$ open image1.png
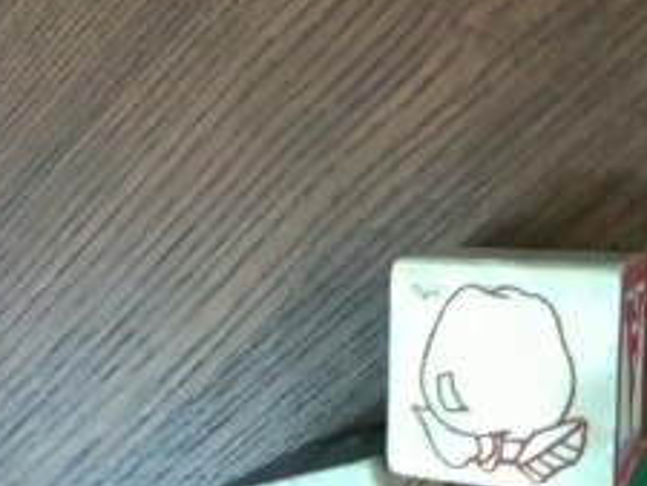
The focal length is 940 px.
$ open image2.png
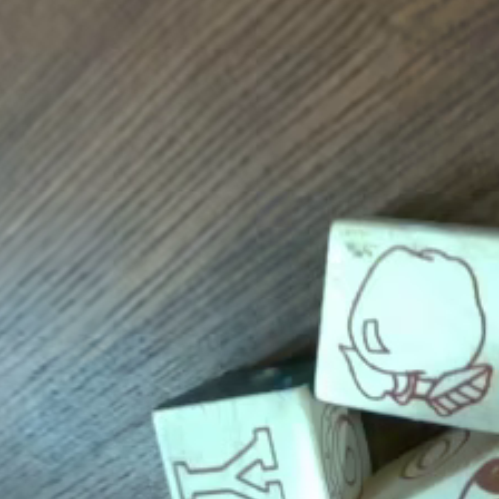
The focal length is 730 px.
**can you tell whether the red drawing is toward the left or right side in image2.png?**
Right

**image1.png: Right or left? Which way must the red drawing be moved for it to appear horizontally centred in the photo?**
Left

